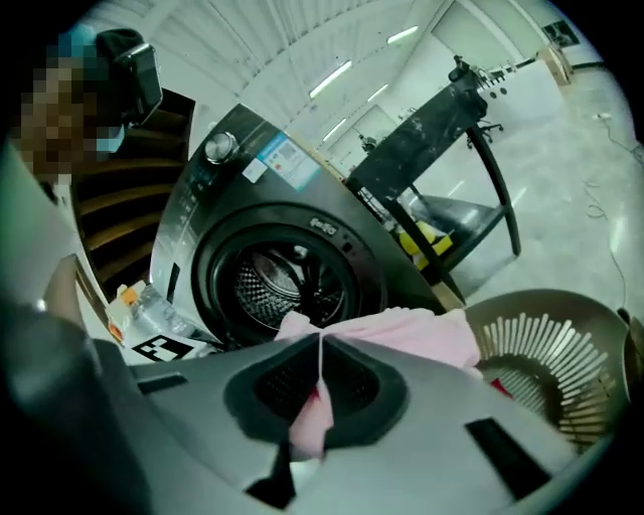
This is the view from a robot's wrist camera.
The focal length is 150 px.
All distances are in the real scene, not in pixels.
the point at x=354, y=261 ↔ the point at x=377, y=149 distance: 0.320m
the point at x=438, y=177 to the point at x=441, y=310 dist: 3.704m
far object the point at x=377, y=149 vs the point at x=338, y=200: The point at x=377, y=149
